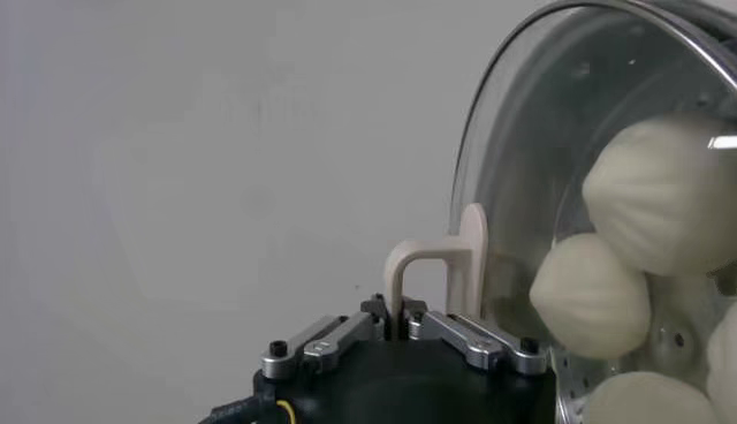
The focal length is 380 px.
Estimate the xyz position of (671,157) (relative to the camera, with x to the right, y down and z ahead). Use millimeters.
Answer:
(128, -24, 159)

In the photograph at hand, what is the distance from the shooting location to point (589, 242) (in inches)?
9.22

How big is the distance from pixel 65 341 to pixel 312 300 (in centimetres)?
35.3

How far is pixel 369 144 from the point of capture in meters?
0.486

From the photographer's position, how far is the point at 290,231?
50.1 centimetres

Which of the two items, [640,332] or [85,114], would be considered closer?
[640,332]

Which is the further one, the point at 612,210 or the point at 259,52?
the point at 259,52

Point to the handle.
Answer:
(431,249)

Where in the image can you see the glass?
(541, 138)

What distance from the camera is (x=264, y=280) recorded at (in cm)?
51.1

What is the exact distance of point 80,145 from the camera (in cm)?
48.9

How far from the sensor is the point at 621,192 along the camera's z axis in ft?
0.551

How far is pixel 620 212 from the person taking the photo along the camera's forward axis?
0.172 meters

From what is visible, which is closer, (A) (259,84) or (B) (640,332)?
(B) (640,332)

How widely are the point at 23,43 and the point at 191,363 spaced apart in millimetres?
463

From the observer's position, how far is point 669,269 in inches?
6.66

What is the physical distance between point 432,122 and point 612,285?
0.314 meters

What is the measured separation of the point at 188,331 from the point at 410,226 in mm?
338

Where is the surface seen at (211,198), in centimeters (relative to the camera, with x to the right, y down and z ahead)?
(-20.9, -2.0, 49.8)
